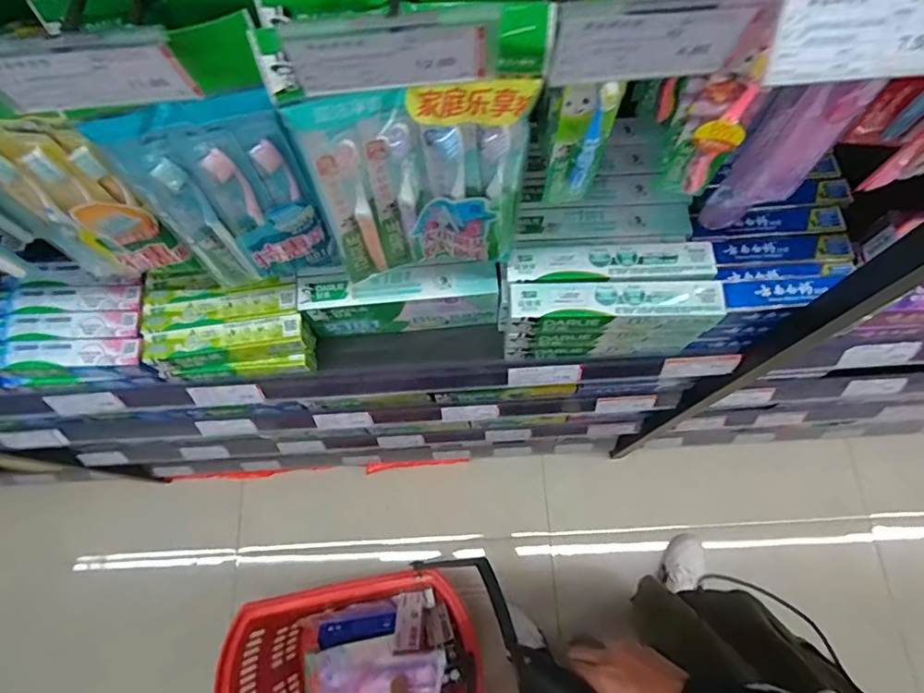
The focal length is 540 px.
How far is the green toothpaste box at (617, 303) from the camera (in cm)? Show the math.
Opposite edges: (508, 304), (725, 299)
Real span ≈ 23.2 cm
Span in pixels = √((725 - 508)² + (304 - 299)²) = 217 px
Depth = focal length × real span / span in pixels = 540 × 23.2 / 217 = 57.7 cm
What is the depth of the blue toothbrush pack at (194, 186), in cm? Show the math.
Opposite edges: (78, 126), (338, 263)
Real span ≈ 25.0 cm
Span in pixels = √((338 - 78)² + (263 - 126)²) = 294 px
Depth = focal length × real span / span in pixels = 540 × 25.0 / 294 = 45.9 cm
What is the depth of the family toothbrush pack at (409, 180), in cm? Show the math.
Opposite edges: (278, 112), (531, 110)
Real span ≈ 21.1 cm
Span in pixels = √((531 - 278)² + (112 - 110)²) = 253 px
Depth = focal length × real span / span in pixels = 540 × 21.1 / 253 = 45.0 cm
